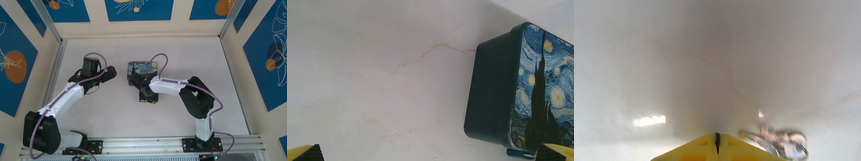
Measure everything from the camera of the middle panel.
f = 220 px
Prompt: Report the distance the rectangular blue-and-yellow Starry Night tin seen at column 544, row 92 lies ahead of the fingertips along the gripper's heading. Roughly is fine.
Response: 12cm

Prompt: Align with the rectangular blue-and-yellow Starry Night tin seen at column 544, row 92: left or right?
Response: right

